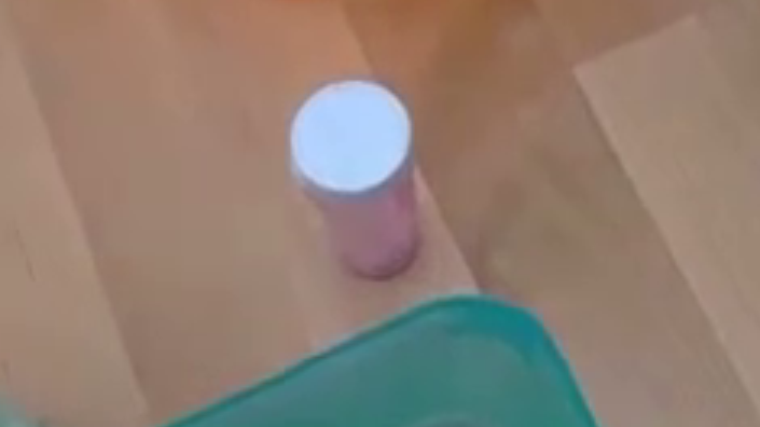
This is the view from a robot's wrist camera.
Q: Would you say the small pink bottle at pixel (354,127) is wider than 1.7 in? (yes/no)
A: No
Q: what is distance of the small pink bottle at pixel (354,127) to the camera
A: Around 22.5 cm
